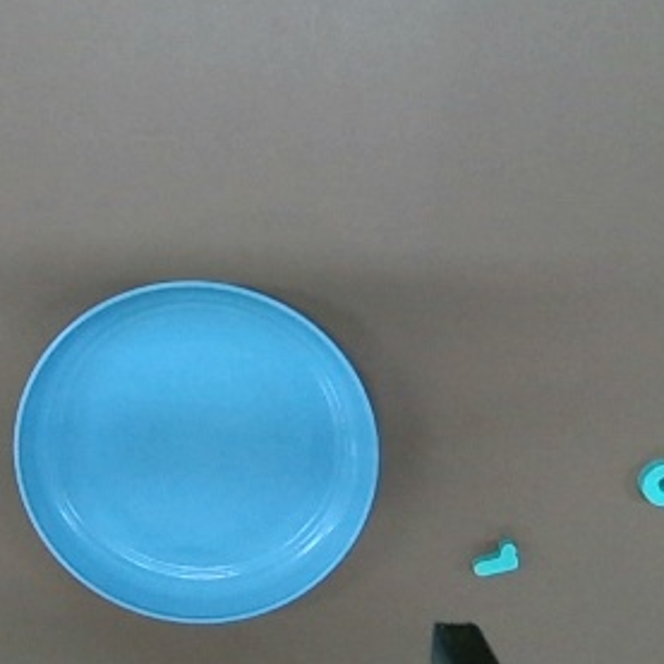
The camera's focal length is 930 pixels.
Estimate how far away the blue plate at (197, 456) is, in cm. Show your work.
Actual span ≈ 19.6 cm
Edge pixels: (15, 453), (377, 453)
Span in the image = 377 − 15 = 362 px
Distance = focal length × actual span / span in the image = 930 × 19.6 / 362 = 50.4 cm
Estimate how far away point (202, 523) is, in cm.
52.9
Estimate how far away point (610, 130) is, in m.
0.478
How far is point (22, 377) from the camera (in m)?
0.523
